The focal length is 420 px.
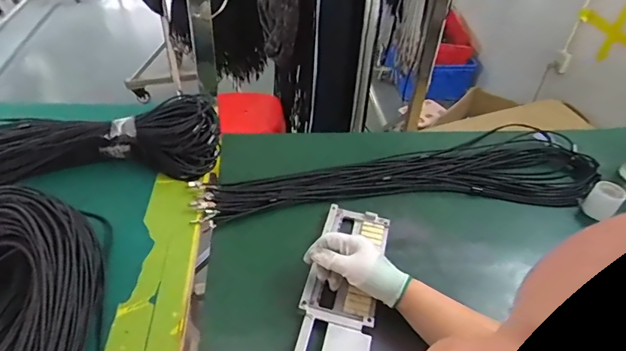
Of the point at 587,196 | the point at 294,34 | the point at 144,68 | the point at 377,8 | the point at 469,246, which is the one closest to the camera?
the point at 469,246

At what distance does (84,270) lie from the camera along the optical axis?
1.705 feet

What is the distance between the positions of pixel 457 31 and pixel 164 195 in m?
2.103

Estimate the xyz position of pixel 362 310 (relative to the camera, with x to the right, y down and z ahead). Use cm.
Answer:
(6.6, 18.1, 56.1)

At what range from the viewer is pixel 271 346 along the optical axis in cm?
52.9

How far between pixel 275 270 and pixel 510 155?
53.5 cm

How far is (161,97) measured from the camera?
2.142m

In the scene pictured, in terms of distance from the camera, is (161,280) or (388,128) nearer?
(161,280)

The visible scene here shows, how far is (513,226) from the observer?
2.419 feet

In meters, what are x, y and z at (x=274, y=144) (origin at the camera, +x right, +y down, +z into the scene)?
(-0.079, -0.063, 0.850)

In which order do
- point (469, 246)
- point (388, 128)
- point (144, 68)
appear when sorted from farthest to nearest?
1. point (144, 68)
2. point (388, 128)
3. point (469, 246)

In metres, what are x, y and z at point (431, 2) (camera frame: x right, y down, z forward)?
(0.351, -0.513, 1.241)

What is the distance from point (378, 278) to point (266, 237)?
188mm

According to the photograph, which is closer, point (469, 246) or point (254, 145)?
point (469, 246)

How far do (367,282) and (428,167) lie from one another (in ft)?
1.043

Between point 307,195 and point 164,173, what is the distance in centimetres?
24.6

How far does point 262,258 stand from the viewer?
24.36 inches

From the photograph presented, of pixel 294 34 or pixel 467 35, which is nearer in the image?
pixel 294 34

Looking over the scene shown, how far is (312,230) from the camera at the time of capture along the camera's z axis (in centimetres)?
65.3

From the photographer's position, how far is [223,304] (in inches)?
22.12

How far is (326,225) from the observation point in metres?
0.672

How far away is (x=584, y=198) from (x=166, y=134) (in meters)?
0.730

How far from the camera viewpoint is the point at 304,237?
2.107ft
